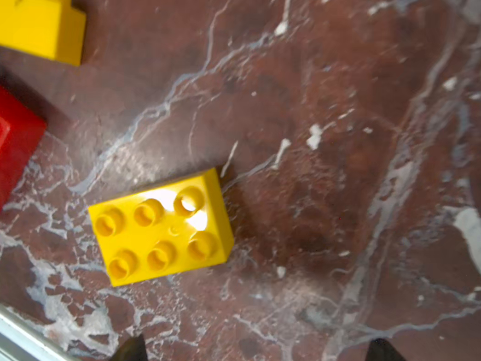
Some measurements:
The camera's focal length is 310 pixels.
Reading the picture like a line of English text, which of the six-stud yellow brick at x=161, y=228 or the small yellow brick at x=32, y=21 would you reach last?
the six-stud yellow brick

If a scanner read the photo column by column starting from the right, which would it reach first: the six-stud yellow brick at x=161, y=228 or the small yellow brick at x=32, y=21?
the six-stud yellow brick

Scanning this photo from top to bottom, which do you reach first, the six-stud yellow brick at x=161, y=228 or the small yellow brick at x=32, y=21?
the small yellow brick

